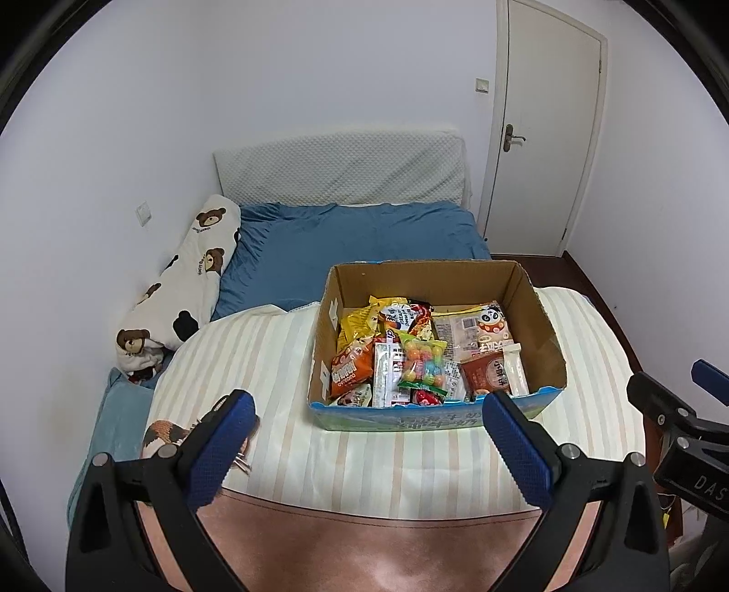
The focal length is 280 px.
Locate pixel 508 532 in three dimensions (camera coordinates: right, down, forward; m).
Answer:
(0.184, 0.279, 0.234)

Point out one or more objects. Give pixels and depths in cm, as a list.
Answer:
- panda packet [491, 326]: 41.8 cm
- brown packet [485, 374]: 33.6 cm
- striped blanket [274, 355]: 42.3 cm
- bear-print pillow [192, 278]: 96.3 cm
- open cardboard box [541, 319]: 34.0 cm
- blue sheet [356, 237]: 124.1 cm

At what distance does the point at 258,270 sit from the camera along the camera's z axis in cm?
112.3

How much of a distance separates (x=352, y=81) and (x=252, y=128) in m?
0.593

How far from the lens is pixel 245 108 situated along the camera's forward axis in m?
1.103

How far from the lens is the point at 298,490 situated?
0.298m

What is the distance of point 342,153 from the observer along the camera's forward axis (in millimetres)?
1313

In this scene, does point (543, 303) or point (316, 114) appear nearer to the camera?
point (543, 303)

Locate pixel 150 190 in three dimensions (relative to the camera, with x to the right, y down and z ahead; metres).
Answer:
(-0.873, -0.498, 0.821)

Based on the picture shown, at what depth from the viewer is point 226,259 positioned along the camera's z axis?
1.101 metres

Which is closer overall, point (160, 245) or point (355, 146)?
point (160, 245)

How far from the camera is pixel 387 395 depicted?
35.8cm

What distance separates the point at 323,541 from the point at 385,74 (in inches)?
64.89

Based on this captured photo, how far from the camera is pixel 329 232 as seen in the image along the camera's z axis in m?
1.284

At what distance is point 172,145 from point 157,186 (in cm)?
23.1

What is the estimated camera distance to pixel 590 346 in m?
0.384

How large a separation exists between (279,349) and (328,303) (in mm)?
113
